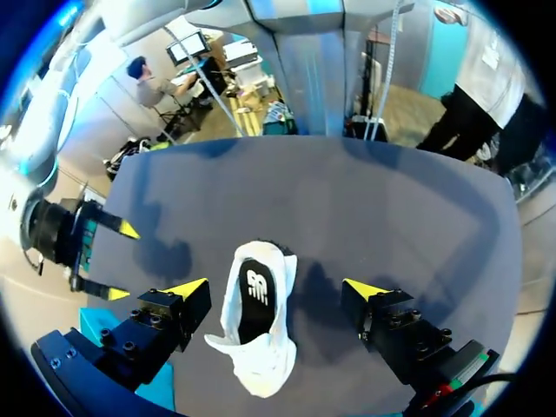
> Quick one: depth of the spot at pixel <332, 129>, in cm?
73.4 centimeters
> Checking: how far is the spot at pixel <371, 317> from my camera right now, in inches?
2.6 inches
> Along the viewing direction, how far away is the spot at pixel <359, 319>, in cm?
7.6 centimeters
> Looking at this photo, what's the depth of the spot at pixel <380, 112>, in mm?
386 millimeters
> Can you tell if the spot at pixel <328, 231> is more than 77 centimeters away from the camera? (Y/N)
N
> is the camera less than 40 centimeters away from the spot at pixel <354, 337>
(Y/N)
Y
